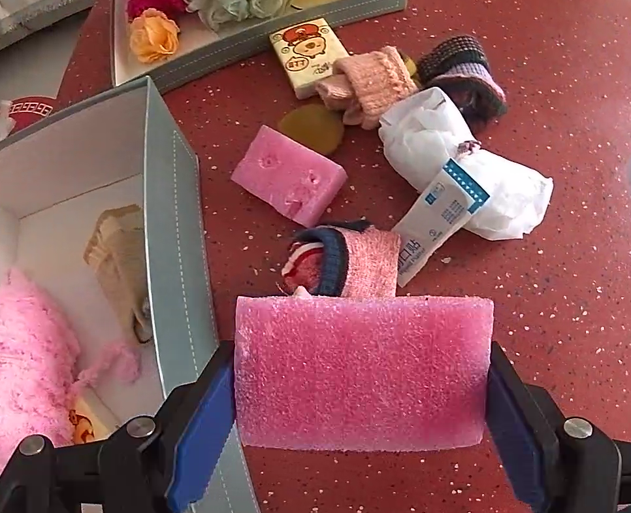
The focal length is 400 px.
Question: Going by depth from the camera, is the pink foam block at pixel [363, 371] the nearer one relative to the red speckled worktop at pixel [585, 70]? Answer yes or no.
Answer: Yes.

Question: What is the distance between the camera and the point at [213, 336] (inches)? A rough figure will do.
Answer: 10 in.

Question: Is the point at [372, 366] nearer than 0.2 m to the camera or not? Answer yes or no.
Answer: Yes.

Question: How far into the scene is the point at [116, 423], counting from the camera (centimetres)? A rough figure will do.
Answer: 25 cm.

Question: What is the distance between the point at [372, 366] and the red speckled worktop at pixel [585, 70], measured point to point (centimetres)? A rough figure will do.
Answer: 39 cm.

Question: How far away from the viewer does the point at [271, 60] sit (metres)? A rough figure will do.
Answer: 0.34 m.

